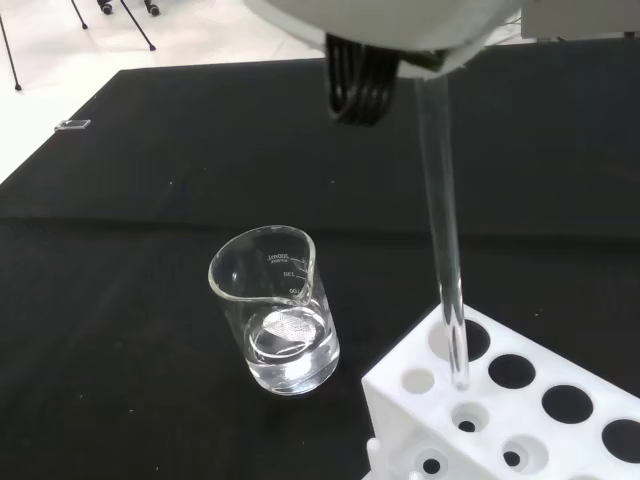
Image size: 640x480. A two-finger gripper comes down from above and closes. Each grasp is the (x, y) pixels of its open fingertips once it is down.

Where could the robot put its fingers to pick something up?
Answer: [[207, 318], [338, 270]]

